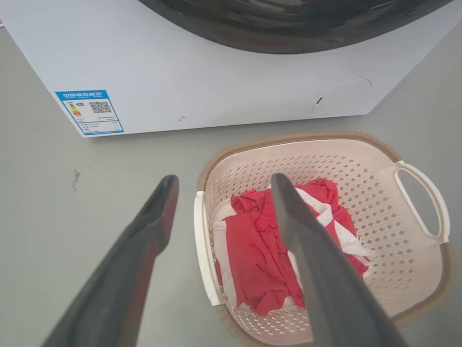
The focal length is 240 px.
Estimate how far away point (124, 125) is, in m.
0.433
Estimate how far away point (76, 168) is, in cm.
44.4
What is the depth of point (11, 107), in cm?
49.1
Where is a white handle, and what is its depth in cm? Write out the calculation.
Pixel: (442, 235)
Edges: (404, 162), (447, 241)
Size in pixels = √((447 - 404)² + (241 - 162)²) = 90 px
Physical size ≈ 11.1 cm
Depth = focal length × physical size / size in pixels = 240 × 11.1 / 90 = 29.6 cm
